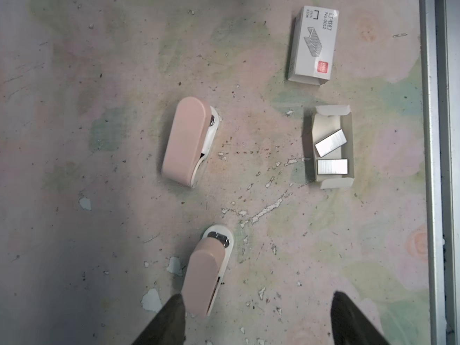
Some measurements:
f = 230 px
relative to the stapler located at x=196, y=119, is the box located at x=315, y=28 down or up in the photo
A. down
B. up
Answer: B. up
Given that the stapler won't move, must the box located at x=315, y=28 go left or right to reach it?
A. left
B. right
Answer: A. left
